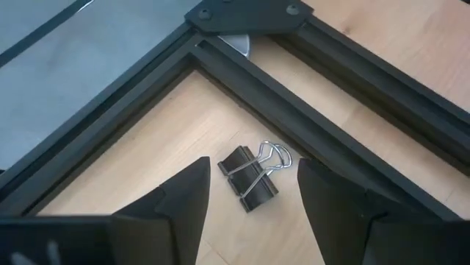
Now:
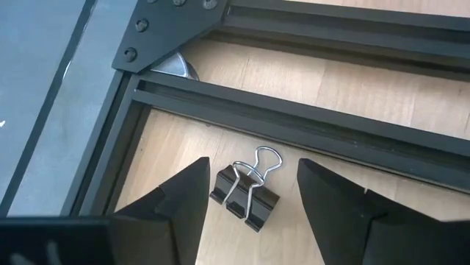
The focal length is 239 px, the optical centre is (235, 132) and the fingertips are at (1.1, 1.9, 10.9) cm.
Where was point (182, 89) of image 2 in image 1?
[237, 64]
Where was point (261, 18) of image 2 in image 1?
[327, 43]
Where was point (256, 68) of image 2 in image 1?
[300, 81]
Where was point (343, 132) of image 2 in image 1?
[357, 161]
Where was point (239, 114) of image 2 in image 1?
[277, 107]
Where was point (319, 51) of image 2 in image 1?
[362, 94]
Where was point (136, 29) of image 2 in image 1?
out of view
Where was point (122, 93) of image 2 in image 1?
[181, 43]
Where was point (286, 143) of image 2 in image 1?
[305, 150]
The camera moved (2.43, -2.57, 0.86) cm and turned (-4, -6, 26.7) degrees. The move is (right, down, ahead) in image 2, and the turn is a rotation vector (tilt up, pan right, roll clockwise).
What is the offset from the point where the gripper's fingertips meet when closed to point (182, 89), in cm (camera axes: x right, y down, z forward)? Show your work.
In image 1: (237, 64)
Lens distortion: small
Corrected for the turn = (237, 64) rotated by (4, 6, -26.7) degrees = (226, 47)
Shift in x = 226 − 182 = 44 px
Pixels from centre = 226 − 235 = -9 px
Depth = (focal length × move right − pixels from centre × move ahead) / shift = (239 × 2.43 − (-9) × 0.86) / 44 = (580.77 − (-7.74)) / 44 = 588.51 / 44 = 13.4 cm
Right of the camera = (x − centre x) × depth / focal length = (182 − 235) × 13.4 / 239 = -3.0 cm
Down from the camera = (y − centre y) × depth / focal length = (89 − 132) × 13.4 / 239 = -2.4 cm
Offset = (right, down, depth) − fingertips = (-3.0, -2.4, 13.4) − (1.1, 1.9, 10.9) = (-4.1, -4.3, 2.5) cm
Would the fingertips close on that exact spot? no
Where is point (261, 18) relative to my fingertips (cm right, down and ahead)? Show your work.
In image 1: (327, 43)
Lens distortion: small
Corrected for the turn = (327, 43) rotated by (4, 6, -26.7) degrees = (301, -20)
Shift in x = 301 − 261 = 40 px
Pixels from centre = 301 − 235 = 66 px
Depth = (focal length × move right − pixels from centre × move ahead) / shift = (239 × 2.43 − 66 × 0.86) / 40 = (580.77 − 56.76) / 40 = 524.01 / 40 = 13.1 cm
Right of the camera = (x − centre x) × depth / focal length = (261 − 235) × 13.1 / 239 = 1.4 cm
Down from the camera = (y − centre y) × depth / focal length = (18 − 132) × 13.1 / 239 = -6.2 cm
Offset = (right, down, depth) − fingertips = (1.4, -6.2, 13.1) − (1.1, 1.9, 10.9) = (0.3, -8.1, 2.2) cm
Would the fingertips close on that exact spot? no
